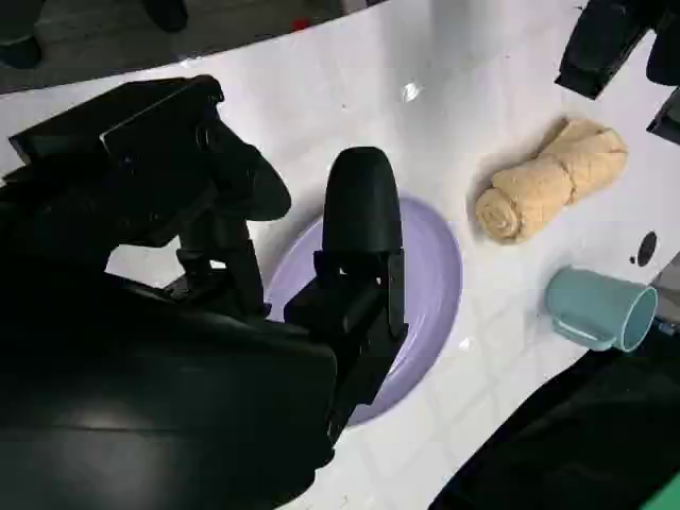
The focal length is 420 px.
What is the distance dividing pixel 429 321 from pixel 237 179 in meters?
0.306

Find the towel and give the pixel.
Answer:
[549, 181]

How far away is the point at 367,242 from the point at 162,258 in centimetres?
17.0

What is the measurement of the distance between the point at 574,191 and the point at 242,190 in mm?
362

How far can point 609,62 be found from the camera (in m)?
0.207

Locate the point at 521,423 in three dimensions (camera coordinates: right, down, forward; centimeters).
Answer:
(31.7, 28.8, 72.4)

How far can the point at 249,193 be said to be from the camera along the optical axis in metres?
0.106

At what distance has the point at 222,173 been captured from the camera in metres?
0.098

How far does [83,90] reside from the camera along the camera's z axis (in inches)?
7.85

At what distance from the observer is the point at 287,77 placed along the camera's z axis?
0.842 ft

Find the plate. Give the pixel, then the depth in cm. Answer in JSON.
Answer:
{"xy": [434, 278], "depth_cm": 36.9}

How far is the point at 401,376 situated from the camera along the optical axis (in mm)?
373

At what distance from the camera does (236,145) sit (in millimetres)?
99

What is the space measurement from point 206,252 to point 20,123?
0.476 feet

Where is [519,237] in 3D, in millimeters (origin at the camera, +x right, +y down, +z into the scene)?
(155, -19, 360)

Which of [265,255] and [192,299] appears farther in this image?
[265,255]

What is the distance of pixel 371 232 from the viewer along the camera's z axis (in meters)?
0.115

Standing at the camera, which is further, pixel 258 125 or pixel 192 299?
pixel 258 125
